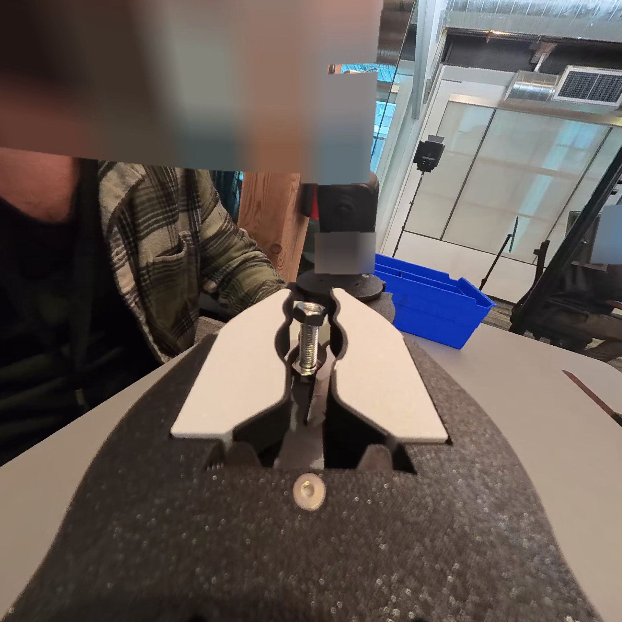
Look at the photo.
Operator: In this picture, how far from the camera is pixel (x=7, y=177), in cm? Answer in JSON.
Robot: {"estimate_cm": 21.2}
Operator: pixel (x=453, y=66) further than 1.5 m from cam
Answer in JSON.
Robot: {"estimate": true}
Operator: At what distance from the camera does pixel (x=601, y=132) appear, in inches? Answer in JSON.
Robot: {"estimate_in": 141.9}
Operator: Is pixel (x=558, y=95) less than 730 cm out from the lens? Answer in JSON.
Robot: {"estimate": true}
